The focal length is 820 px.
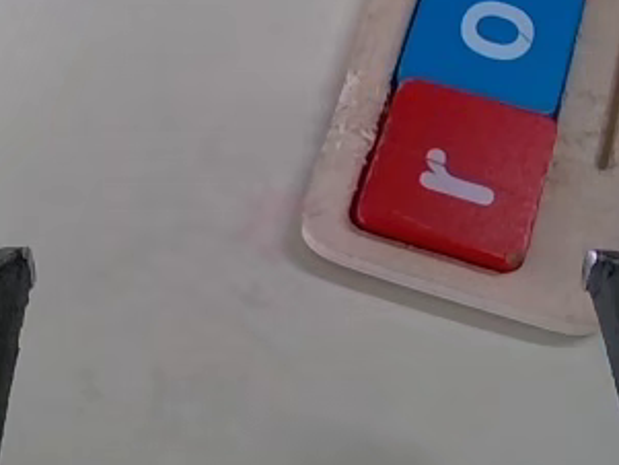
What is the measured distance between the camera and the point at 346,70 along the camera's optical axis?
0.172 meters

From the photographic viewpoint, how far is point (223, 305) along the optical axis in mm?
153

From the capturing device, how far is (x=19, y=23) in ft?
0.577

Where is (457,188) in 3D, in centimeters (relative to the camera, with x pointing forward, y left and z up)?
(15.2, -2.7, 0.8)

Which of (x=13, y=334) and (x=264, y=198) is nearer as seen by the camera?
(x=13, y=334)

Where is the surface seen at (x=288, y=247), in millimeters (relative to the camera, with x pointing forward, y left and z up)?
(158, 4, -3)

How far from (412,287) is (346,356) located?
18 millimetres

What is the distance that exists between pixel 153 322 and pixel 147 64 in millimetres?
58

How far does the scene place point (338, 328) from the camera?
0.499ft

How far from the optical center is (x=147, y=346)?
149 millimetres

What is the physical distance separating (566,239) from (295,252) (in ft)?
0.165

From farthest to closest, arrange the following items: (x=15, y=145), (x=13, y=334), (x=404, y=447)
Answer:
(x=15, y=145)
(x=404, y=447)
(x=13, y=334)

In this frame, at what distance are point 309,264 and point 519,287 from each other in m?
0.038

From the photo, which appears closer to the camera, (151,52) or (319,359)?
(319,359)

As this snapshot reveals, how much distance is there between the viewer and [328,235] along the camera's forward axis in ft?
0.507

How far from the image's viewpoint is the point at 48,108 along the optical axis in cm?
16.8

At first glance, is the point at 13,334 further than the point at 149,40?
No

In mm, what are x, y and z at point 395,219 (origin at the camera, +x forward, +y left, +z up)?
(150, -15, 2)

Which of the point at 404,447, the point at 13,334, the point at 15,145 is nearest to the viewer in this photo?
the point at 13,334

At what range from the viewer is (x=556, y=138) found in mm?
160

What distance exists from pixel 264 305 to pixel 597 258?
67mm

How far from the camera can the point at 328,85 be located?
0.171m

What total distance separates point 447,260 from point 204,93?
61 millimetres
